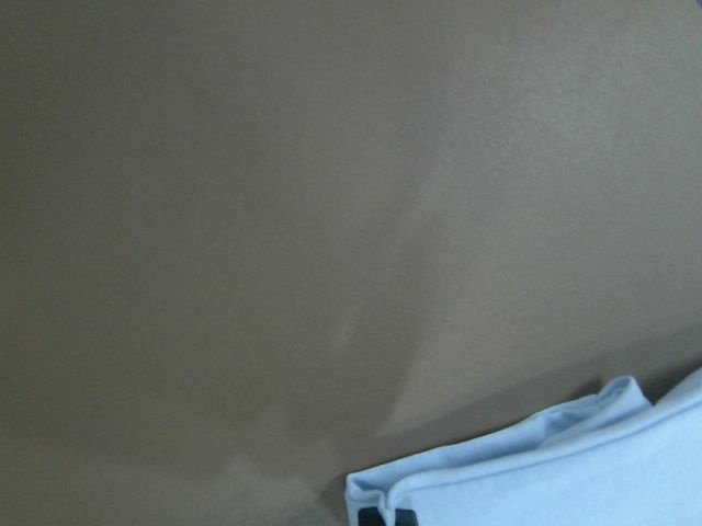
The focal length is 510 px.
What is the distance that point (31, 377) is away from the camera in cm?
13.2

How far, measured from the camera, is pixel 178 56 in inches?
5.32

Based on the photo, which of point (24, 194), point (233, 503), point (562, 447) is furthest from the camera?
point (562, 447)

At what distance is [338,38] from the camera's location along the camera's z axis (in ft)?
0.48

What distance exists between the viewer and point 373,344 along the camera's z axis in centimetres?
15.8

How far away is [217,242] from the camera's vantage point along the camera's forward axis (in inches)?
5.59

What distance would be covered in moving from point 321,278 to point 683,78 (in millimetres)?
150

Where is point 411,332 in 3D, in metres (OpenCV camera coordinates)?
(0.019, 0.021, 0.161)

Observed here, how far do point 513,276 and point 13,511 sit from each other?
160mm

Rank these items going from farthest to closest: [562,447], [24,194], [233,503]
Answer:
[562,447] → [233,503] → [24,194]

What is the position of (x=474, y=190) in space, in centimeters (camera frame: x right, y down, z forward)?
(3.9, -2.4, 16.3)

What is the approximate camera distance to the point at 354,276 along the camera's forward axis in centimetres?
15.4

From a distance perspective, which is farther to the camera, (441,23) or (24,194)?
(441,23)

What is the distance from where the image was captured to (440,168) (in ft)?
0.52

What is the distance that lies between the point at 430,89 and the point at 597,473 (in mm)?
142

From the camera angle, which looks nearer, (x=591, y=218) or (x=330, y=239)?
(x=330, y=239)

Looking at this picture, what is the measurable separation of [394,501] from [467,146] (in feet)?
0.37

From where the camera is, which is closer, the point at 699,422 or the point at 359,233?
the point at 359,233

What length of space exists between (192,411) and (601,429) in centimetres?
13.4

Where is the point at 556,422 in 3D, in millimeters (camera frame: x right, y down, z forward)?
(70, 54, 174)

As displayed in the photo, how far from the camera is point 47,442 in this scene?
0.14 m

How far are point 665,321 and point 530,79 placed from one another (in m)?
0.10

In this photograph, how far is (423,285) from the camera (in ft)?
0.53
